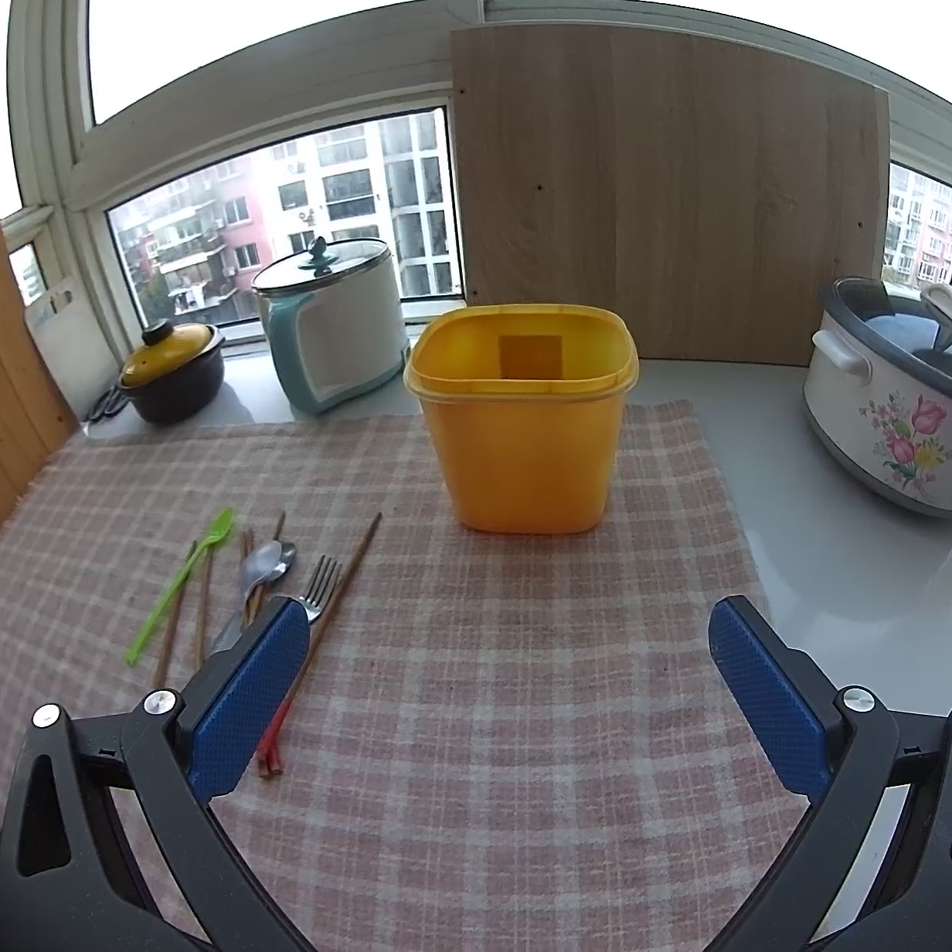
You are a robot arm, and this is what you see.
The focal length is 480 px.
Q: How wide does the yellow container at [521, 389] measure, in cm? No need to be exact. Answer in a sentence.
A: In reality, the yellow container at [521, 389] is 12 cm wide.
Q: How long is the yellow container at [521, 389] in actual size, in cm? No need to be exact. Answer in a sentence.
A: Tip to tip, the yellow container at [521, 389] measures about 17 cm.
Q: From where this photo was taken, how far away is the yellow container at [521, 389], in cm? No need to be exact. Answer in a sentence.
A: The camera is separated from the yellow container at [521, 389] by 26 cm.
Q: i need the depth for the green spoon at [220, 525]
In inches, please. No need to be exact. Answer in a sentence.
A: From the viewpoint of this photo, the green spoon at [220, 525] is 15 in away.
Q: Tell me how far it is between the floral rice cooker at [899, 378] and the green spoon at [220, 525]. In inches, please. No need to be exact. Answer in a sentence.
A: From the floral rice cooker at [899, 378] to the green spoon at [220, 525] it is 23 in.
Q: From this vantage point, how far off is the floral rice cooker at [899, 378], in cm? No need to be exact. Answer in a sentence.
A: The camera sees the floral rice cooker at [899, 378] at a depth of 28 cm.
